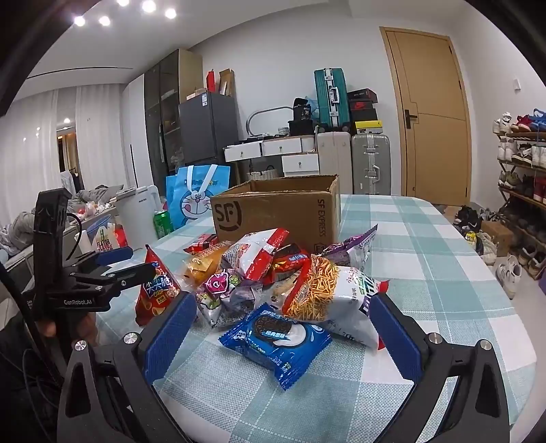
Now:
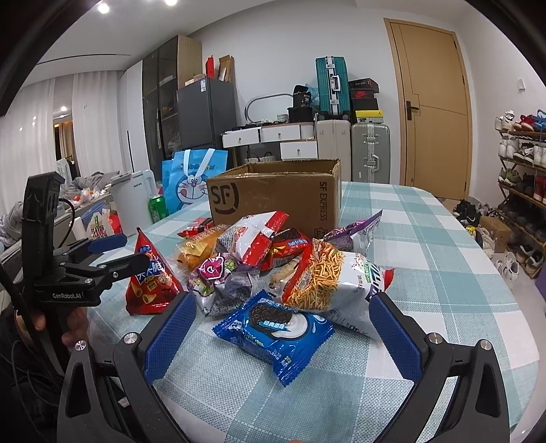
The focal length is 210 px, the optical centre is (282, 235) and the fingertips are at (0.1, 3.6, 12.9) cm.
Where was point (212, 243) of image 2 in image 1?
[217, 259]
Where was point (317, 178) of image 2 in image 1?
[315, 196]
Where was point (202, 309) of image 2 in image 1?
[209, 321]
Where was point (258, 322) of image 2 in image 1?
[261, 332]
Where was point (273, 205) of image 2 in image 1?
[275, 223]
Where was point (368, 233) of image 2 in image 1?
[364, 247]
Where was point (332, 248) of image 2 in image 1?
[328, 263]
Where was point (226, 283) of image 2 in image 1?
[230, 296]
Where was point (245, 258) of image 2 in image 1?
[249, 274]
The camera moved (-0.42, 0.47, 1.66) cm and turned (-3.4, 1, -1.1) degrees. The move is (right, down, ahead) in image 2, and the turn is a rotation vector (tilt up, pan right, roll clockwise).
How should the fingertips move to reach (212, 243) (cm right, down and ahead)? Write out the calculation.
Match in image 1: (217, 259)
Lens distortion: small
With the camera's turn undone = (217, 259) rotated by (3.4, -1, 1.1) degrees = (213, 245)
Parallax in y = 245 - 243 = 2 px, too small to triangulate
Estimated depth: about 29.2 cm
Right of the camera: about -10.2 cm
Down from the camera: about 1.1 cm
Offset = (right, down, depth) - fingertips = (-10.2, 1.1, 29.2) - (0.1, 3.6, 12.9) = (-10.3, -2.5, 16.3) cm
Would closing now pinch that exact spot? no
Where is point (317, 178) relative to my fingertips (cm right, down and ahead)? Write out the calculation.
Match in image 1: (315, 196)
Lens distortion: small
With the camera's turn undone = (315, 196) rotated by (3.4, -1, 1.1) degrees = (313, 184)
Parallax in y = 184 - 178 = 6 px, too small to triangulate
Estimated depth: about 27.1 cm
Right of the camera: about 4.6 cm
Down from the camera: about -7.6 cm
Offset = (right, down, depth) - fingertips = (4.6, -7.6, 27.1) - (0.1, 3.6, 12.9) = (4.5, -11.2, 14.2) cm
Would closing now pinch that exact spot? no
